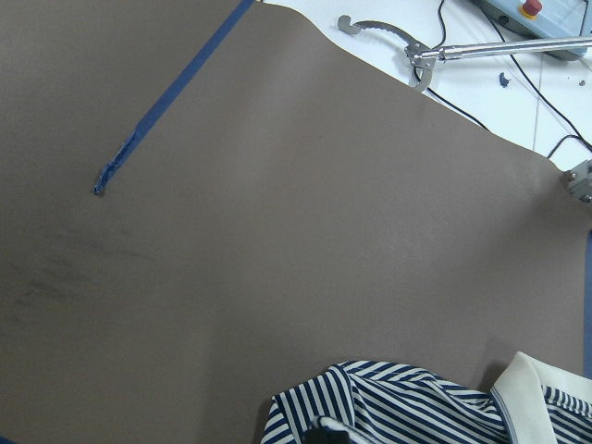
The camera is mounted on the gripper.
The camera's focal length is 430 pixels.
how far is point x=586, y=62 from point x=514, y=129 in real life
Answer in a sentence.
My estimate is 30.3 cm.

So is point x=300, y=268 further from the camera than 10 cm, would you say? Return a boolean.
true

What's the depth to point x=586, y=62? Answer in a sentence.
I'd estimate 78.0 cm.

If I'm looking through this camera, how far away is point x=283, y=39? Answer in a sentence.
The camera is 40.6 cm from point x=283, y=39.

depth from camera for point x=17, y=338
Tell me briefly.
Somewhere near 23.8 cm.

